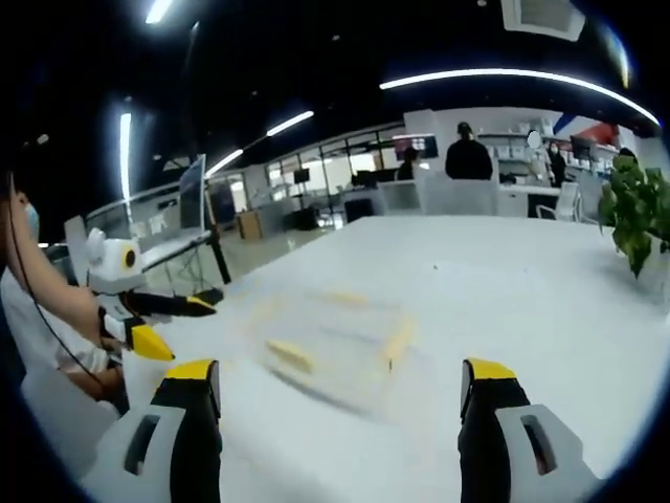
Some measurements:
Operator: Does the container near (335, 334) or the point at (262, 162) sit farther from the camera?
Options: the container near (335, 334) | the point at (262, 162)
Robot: the point at (262, 162)
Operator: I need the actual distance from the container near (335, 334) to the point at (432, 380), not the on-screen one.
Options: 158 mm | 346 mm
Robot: 158 mm
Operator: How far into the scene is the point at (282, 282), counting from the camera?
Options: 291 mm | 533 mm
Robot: 533 mm
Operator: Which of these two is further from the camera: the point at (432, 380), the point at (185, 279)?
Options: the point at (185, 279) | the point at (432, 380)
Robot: the point at (185, 279)
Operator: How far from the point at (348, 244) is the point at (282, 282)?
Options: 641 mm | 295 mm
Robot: 295 mm
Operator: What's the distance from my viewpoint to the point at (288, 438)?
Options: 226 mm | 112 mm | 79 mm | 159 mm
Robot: 159 mm
